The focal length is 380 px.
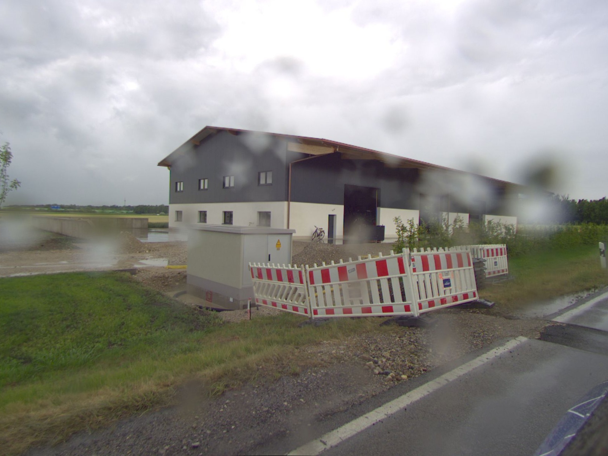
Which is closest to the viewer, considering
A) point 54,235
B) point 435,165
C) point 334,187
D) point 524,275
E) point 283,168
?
point 524,275

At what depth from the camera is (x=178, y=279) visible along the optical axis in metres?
13.0

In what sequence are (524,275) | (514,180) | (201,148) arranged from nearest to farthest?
(524,275) < (201,148) < (514,180)

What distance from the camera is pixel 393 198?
41.7 m

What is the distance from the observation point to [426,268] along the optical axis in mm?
6295

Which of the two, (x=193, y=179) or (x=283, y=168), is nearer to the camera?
(x=283, y=168)

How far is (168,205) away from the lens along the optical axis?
46075mm

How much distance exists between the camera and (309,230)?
32.7 metres

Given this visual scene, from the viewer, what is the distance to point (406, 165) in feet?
126

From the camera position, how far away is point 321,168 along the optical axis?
33519 millimetres

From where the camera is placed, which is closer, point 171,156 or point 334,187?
point 334,187

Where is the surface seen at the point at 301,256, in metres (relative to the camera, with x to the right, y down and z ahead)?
(-0.10, 1.19, 16.21)

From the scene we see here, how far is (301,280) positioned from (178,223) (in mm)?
39989

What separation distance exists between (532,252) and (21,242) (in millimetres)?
28827

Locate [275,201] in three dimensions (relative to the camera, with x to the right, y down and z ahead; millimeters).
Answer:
(-2395, -2166, 31482)

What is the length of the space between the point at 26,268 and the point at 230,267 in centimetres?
771

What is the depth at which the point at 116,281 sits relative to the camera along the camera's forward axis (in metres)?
10.4

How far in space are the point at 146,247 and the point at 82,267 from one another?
21.1ft

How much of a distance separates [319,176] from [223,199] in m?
10.3

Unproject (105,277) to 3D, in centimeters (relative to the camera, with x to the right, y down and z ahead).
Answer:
(-598, 143, 1101)

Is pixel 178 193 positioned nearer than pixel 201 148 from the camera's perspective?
No

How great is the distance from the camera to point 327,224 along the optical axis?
113ft

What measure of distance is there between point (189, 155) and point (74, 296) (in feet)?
118
